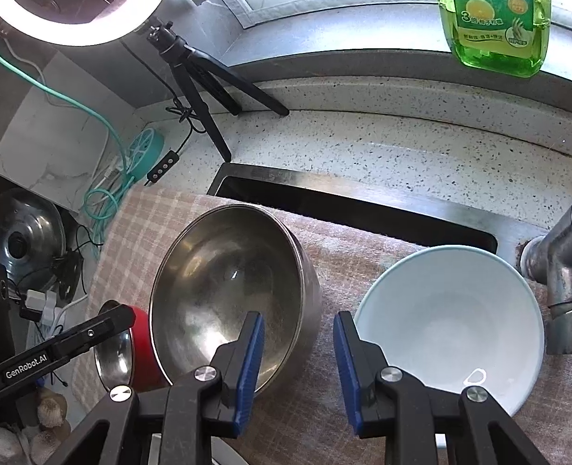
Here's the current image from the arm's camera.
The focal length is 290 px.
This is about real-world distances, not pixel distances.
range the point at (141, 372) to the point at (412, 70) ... 15.8 inches.
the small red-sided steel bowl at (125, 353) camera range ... 11.6 inches.
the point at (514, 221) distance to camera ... 7.6 inches.
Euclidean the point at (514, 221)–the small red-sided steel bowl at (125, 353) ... 17.5 inches.
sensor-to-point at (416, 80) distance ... 9.3 inches.
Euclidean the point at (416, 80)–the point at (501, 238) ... 6.8 inches.
